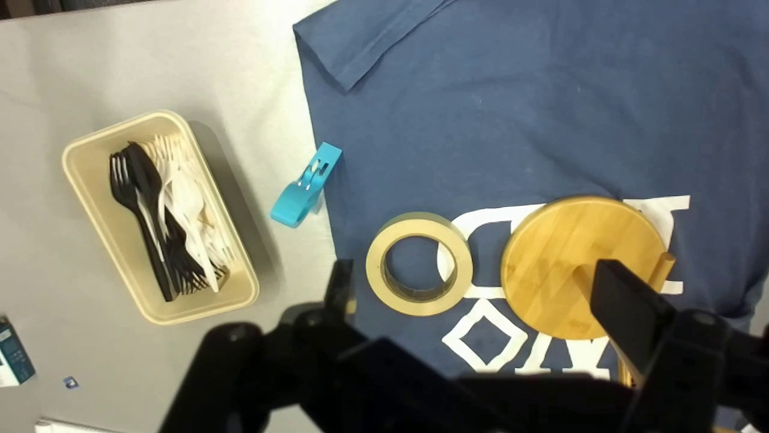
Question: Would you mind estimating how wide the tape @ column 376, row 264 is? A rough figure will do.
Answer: About 113 mm.

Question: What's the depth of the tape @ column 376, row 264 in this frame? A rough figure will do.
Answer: About 475 mm.

